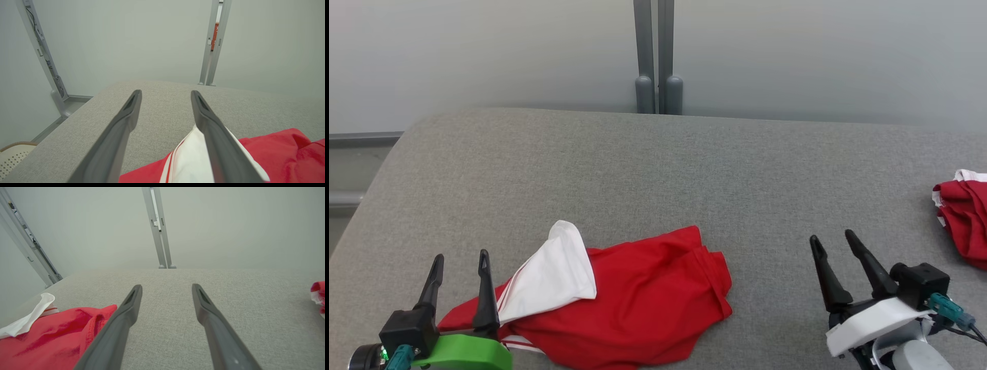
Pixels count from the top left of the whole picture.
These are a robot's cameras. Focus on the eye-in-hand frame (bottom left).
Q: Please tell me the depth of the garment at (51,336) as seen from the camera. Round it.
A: 8 inches
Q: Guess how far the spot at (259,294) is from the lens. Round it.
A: 10 inches
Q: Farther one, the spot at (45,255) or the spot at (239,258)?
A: the spot at (45,255)
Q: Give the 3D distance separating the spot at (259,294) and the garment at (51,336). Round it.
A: 16 inches
